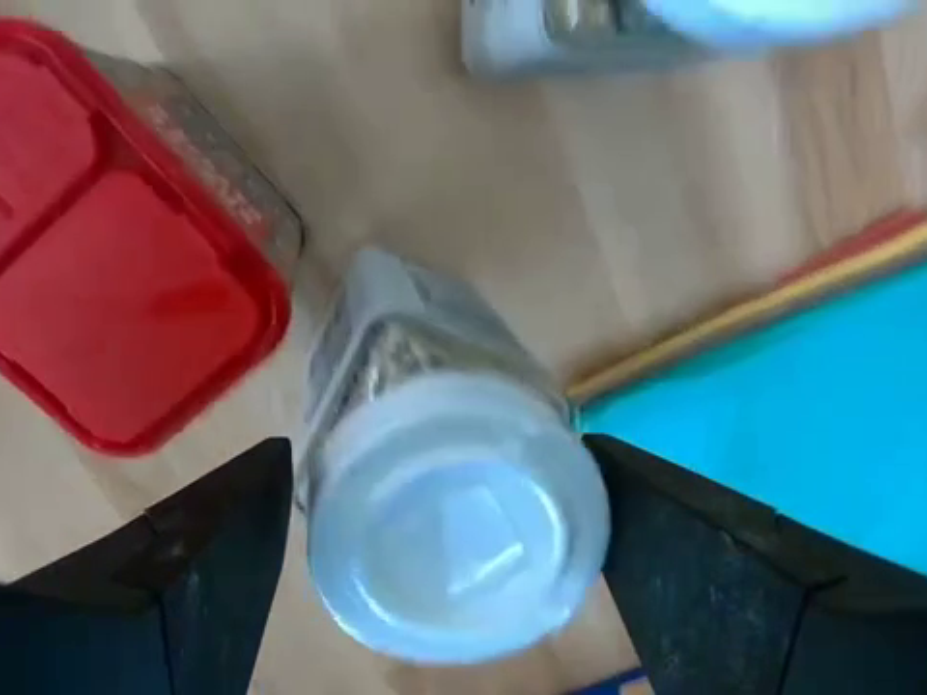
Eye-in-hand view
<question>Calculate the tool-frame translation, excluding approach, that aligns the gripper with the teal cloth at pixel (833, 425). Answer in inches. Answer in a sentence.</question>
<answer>The alignment correction needed for the teal cloth at pixel (833, 425) in the tool frame is 5.3 inches right and 1.3 inches down.</answer>
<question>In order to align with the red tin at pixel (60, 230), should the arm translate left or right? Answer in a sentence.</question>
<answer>The lateral correction needed for the red tin at pixel (60, 230) is to the left.</answer>
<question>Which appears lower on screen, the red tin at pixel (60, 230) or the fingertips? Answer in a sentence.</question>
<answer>In the photo, the fingertips appear lower than the red tin at pixel (60, 230).</answer>
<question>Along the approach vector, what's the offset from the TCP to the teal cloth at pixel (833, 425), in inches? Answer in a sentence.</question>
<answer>The remaining forward travel before the fingers are even with the teal cloth at pixel (833, 425) is 3.1 inches.</answer>
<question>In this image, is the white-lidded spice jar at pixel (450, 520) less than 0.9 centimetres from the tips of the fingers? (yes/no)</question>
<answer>No</answer>
